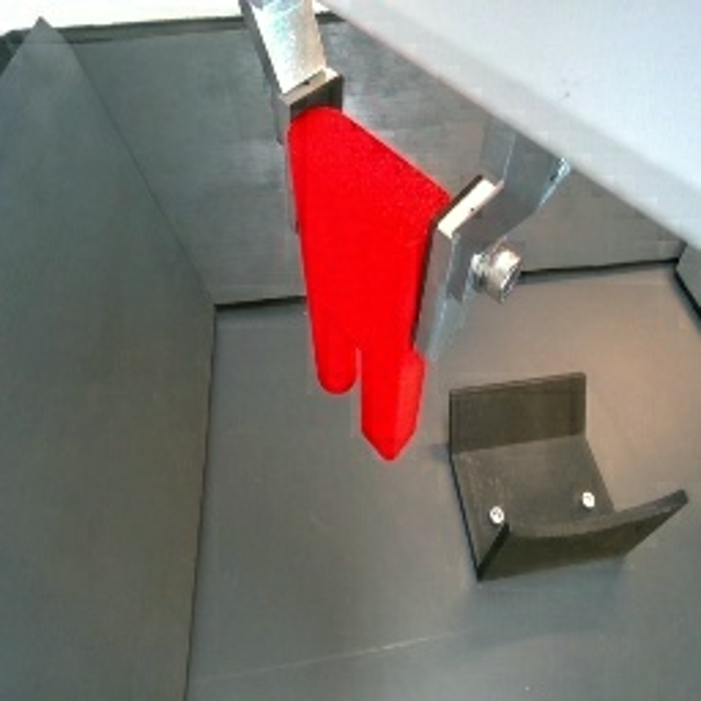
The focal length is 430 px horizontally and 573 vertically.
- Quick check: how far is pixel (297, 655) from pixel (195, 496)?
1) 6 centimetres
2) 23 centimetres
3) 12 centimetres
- 3
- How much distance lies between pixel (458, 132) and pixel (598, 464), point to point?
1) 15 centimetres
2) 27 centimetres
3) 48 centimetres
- 2
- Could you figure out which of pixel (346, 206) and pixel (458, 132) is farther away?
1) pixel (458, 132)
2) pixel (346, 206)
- 1
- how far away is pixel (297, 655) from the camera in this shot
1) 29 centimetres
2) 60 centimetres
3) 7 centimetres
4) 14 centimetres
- 1
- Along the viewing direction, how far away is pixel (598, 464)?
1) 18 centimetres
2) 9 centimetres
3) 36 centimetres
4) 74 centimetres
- 3
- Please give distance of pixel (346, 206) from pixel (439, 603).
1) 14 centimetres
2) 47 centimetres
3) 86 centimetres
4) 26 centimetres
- 4
